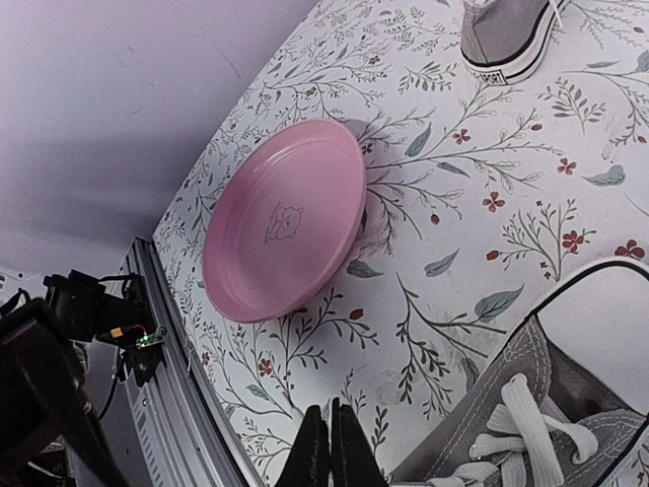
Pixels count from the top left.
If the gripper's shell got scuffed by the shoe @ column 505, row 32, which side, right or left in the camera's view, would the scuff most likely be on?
right
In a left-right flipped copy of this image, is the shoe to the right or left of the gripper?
left
